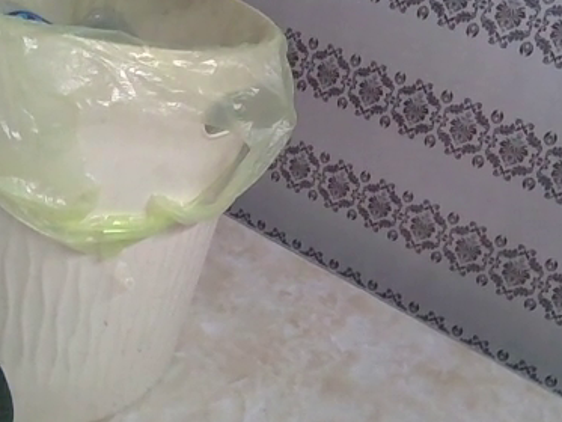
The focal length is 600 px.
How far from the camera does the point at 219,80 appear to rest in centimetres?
32.0

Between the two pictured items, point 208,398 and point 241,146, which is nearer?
point 241,146

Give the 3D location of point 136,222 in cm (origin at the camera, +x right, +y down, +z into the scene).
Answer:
(-8.5, 0.6, 35.3)

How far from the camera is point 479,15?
61.7cm

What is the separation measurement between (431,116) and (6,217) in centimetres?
49.3

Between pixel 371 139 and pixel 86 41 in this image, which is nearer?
pixel 86 41

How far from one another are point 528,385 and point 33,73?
0.572m

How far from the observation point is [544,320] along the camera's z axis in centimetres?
68.3

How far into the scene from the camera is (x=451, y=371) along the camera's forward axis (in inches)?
24.28

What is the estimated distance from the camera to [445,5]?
2.074 feet

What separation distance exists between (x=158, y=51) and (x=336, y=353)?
0.389m

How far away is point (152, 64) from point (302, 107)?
18.91 inches

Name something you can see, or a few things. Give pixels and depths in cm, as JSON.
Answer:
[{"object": "bin", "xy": [36, 308], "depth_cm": 36.8}]

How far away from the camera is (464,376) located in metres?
0.614

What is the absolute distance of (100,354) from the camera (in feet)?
1.348

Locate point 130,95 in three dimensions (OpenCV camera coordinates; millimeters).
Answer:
(-75, -58, 294)

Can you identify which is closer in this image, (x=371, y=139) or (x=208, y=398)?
(x=208, y=398)

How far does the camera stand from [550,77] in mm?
601
